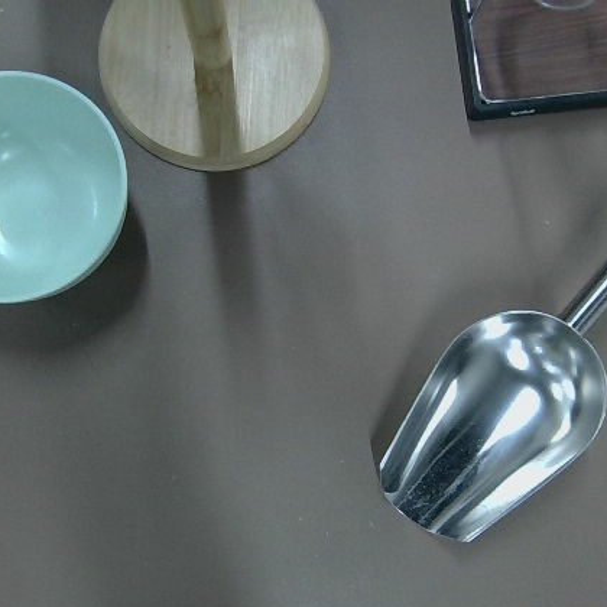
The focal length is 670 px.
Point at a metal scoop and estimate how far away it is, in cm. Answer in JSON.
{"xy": [508, 408], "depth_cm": 39.9}
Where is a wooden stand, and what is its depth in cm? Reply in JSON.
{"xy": [216, 83], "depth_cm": 42.9}
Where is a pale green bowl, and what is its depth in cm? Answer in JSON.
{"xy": [6, 181], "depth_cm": 42.0}
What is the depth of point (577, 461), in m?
0.421
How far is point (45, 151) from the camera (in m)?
0.418
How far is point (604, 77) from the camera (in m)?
0.438
